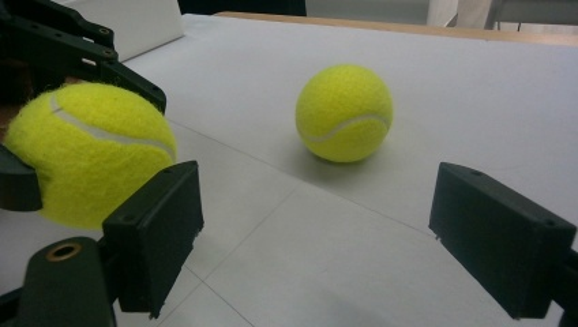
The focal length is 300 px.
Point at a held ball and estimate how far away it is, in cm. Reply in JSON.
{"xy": [92, 154], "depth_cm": 11.1}
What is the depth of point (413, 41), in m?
0.37
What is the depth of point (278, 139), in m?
0.25
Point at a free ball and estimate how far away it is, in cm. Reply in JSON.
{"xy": [345, 113], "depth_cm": 17.7}
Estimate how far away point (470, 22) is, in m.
1.68
